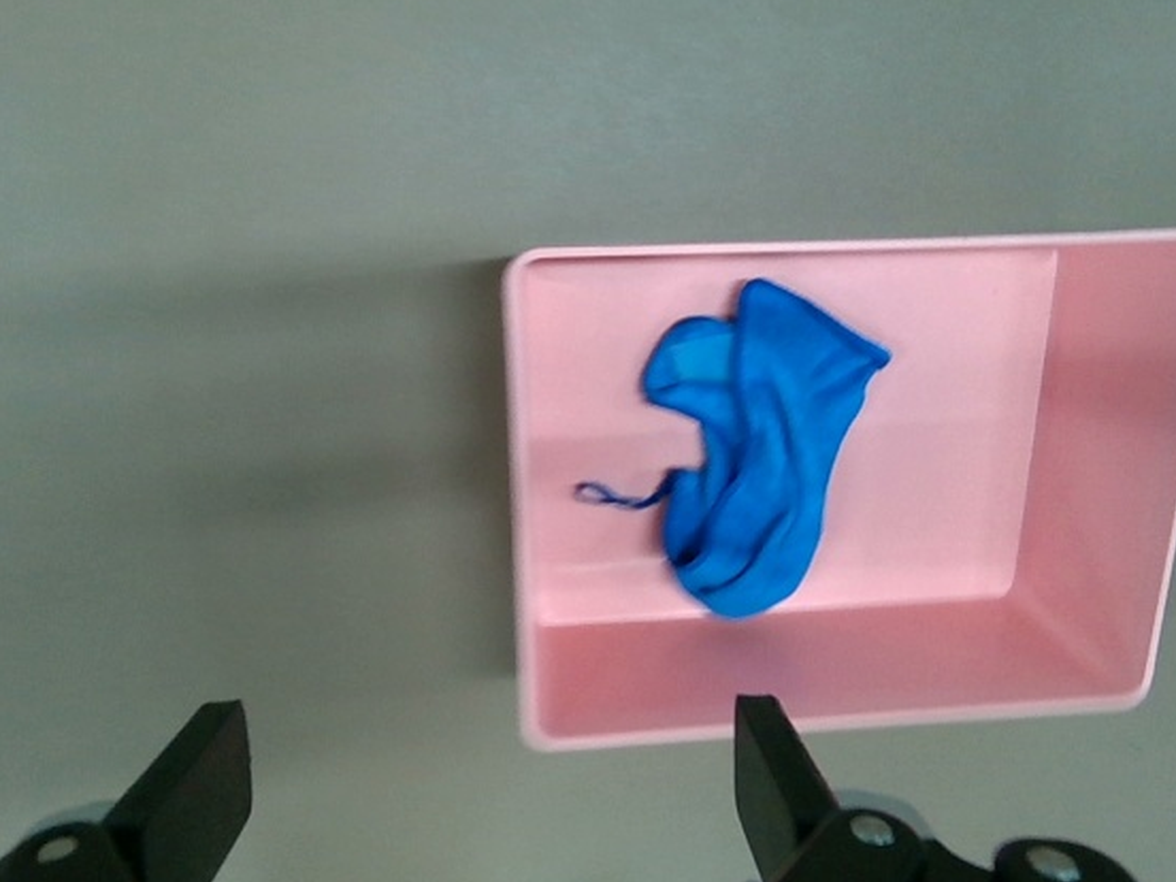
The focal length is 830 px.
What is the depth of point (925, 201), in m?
0.44
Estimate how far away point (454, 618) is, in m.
0.49
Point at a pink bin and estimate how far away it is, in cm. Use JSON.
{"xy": [989, 578], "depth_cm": 51.0}
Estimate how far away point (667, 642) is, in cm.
47.9
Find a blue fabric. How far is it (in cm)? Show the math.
Location: (770, 378)
Edge pixels: (673, 565), (814, 307)
Size in the image = sqrt((814 - 673)^2 + (565 - 307)^2) = 294 px
Real size: about 16.2 cm
Depth = focal length * real size / size in the image = 830 * 16.2 / 294 = 45.7 cm
